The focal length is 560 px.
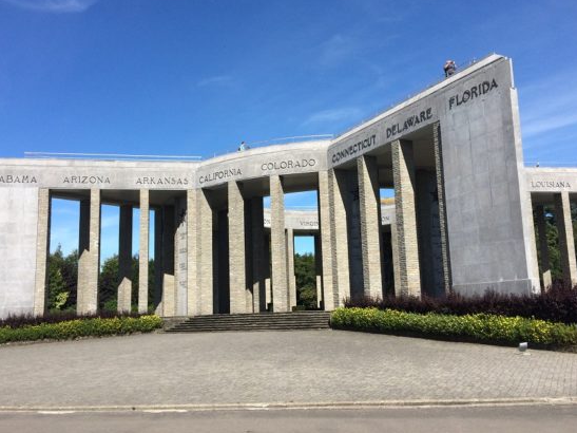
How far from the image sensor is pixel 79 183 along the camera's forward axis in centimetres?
3453

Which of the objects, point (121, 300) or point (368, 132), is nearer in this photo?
point (368, 132)

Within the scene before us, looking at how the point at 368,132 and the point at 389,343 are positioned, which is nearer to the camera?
the point at 389,343

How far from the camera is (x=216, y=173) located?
35.3 meters

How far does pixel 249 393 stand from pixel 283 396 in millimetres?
861

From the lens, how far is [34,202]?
33.7m

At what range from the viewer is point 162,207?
41.9 m

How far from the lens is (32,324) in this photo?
27845 millimetres

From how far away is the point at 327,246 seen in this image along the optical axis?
3125 centimetres

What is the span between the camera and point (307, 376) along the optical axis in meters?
13.5

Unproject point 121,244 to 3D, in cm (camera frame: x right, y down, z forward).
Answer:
(-1170, 196, 3891)

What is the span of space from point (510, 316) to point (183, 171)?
941 inches

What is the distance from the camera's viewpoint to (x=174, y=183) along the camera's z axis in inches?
1428

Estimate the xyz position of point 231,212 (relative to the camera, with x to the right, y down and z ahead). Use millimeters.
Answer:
(-3500, -228, 34077)

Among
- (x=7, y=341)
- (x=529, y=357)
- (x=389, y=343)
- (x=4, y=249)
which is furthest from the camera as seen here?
(x=4, y=249)

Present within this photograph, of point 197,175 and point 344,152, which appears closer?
point 344,152

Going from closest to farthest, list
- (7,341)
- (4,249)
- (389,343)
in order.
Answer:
(389,343) < (7,341) < (4,249)

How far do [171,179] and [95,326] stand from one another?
38.8ft

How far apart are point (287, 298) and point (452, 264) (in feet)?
40.0

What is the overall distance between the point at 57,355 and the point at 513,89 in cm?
1978

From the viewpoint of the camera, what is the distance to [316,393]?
1145cm

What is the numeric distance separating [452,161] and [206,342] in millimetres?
12718

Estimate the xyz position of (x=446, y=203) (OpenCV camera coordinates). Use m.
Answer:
(6.81, -0.57, 23.92)
